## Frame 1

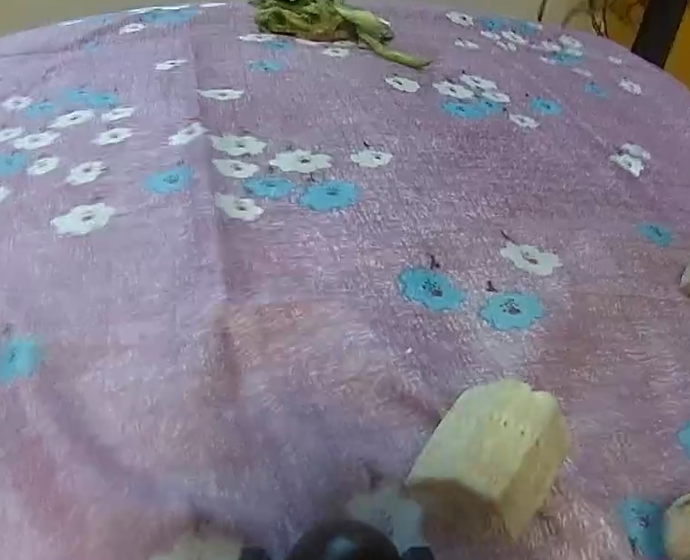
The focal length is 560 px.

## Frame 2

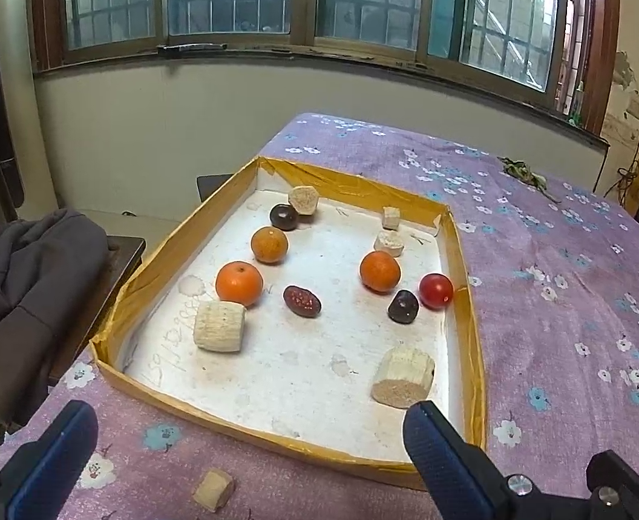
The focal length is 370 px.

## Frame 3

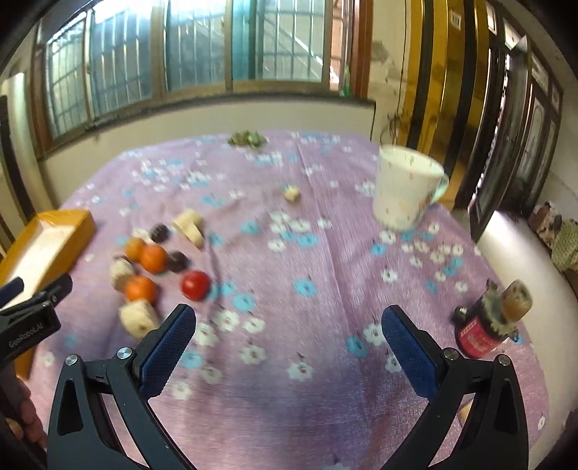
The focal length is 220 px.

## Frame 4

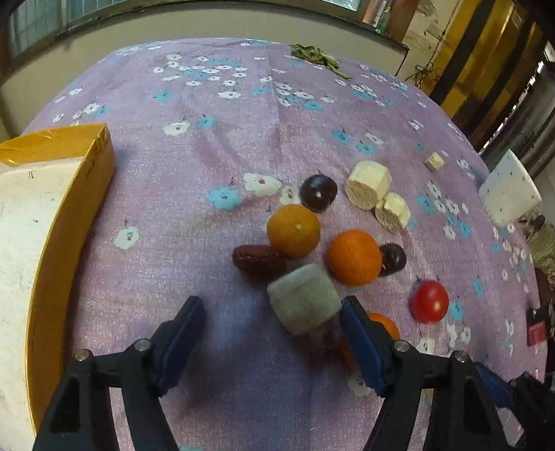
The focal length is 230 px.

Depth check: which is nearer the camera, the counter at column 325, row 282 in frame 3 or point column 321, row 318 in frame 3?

point column 321, row 318 in frame 3

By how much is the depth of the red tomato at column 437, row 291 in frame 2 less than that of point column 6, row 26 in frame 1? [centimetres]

58.2

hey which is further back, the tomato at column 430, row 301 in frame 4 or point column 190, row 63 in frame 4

point column 190, row 63 in frame 4

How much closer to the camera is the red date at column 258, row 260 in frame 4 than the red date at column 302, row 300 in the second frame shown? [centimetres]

14.7

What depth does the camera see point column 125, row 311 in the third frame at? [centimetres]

15.9

